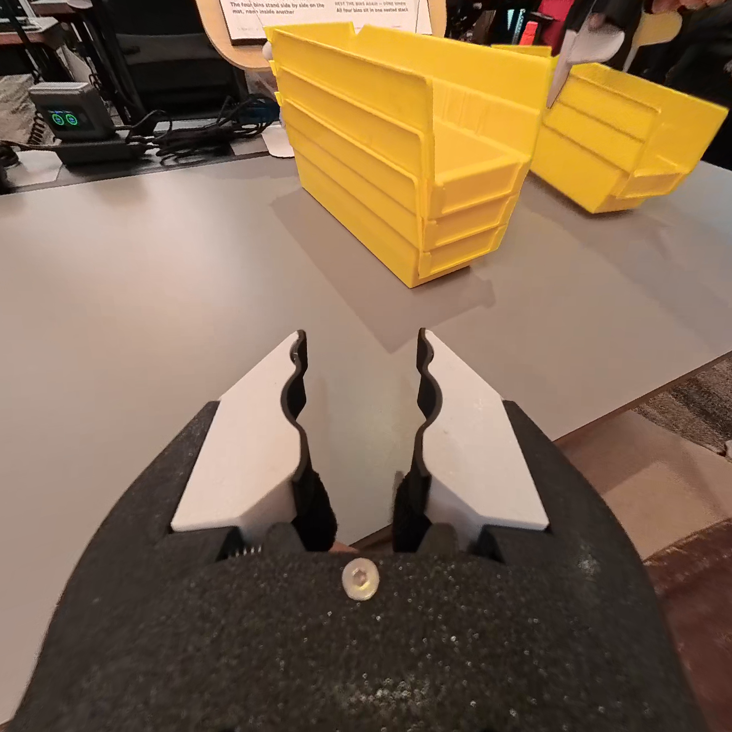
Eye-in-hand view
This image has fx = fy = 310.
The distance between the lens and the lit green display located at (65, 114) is 44.1 cm.
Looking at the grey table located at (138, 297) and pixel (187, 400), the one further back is the grey table located at (138, 297).
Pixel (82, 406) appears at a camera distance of 21.9 cm.
